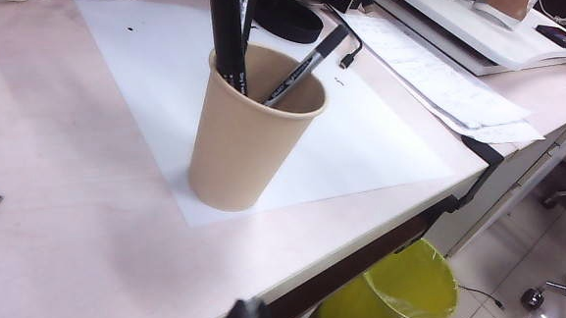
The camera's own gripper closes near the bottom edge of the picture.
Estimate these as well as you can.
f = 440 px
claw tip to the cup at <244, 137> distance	6.2 inches.
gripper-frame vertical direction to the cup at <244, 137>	Down.
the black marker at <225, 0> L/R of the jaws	Left.
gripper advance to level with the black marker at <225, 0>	6.5 inches.
